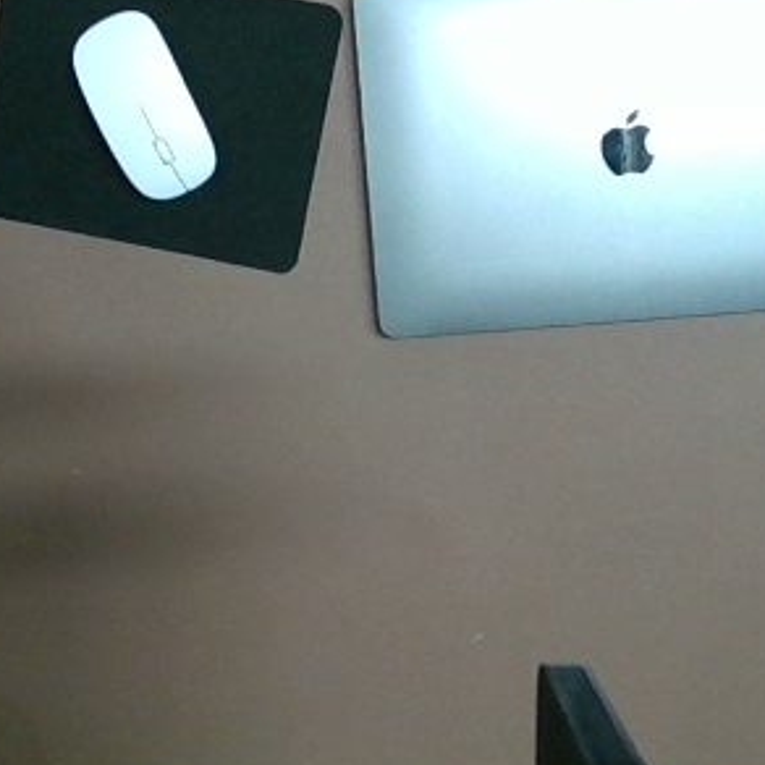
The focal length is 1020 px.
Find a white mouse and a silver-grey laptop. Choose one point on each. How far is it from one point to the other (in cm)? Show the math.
White mouse: pixel (132, 85), depth ≈ 59.1 cm
Silver-grey laptop: pixel (609, 140), depth ≈ 59.1 cm
Difference across the image ≈ 28.0 cm
Depth difference = 59.1 - 59.1 = 0.0 cm
Distance = √(difference across the image² + depth difference²) = √(28.0² + 0.0²) = 28.0 cm
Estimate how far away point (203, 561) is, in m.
0.652
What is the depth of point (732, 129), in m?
0.585
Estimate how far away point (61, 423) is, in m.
0.645
